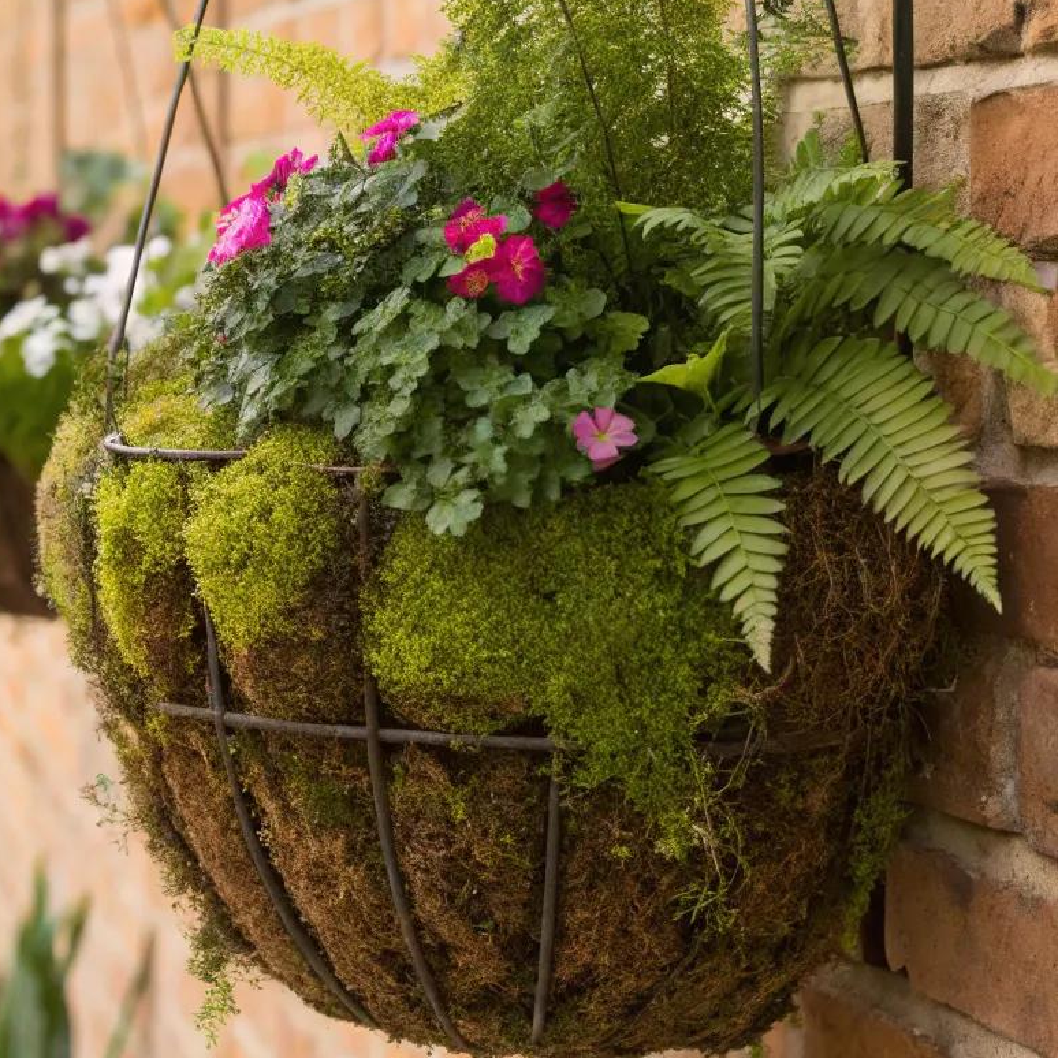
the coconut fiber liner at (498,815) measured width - 0.33 m.
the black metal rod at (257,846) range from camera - 1.46 m.
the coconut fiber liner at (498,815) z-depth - 1.38 m.
